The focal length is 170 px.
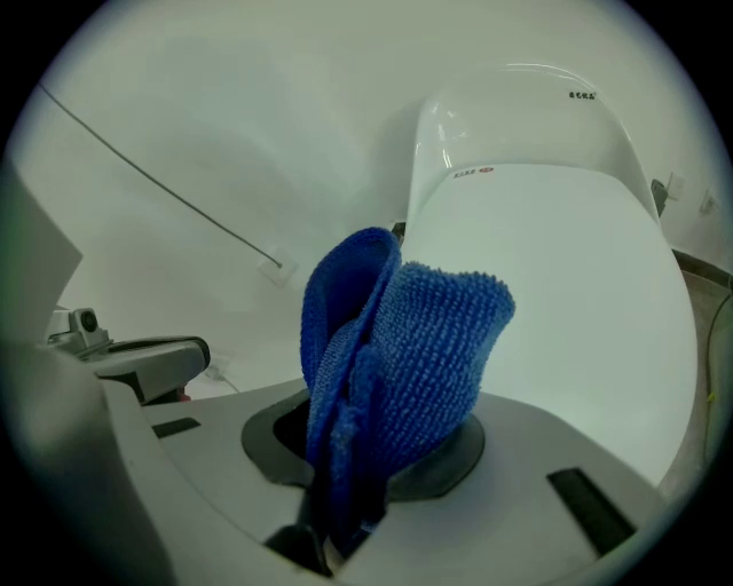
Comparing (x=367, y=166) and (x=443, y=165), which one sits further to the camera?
(x=367, y=166)

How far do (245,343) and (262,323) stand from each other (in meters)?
0.08

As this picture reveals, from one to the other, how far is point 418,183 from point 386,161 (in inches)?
19.89

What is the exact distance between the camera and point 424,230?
0.22 m

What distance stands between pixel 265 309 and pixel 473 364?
53.3 centimetres

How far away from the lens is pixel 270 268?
454 mm

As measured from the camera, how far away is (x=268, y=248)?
437mm

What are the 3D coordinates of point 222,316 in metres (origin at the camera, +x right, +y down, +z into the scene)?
(-0.375, 0.070, 0.372)

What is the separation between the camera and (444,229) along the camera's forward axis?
0.662 ft

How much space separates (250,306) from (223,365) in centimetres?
18.3

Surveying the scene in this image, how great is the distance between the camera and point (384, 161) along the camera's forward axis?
2.067ft

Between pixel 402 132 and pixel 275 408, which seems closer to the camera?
pixel 275 408

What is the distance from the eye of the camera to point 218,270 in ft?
1.14

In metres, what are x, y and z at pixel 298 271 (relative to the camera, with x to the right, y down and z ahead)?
(-0.216, -0.056, 0.521)

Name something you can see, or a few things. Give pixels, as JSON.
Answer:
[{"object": "cloth", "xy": [401, 367]}, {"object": "lid", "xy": [562, 286]}]

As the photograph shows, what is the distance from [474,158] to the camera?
0.23 meters

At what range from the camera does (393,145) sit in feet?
1.81

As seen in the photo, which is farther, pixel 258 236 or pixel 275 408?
pixel 258 236
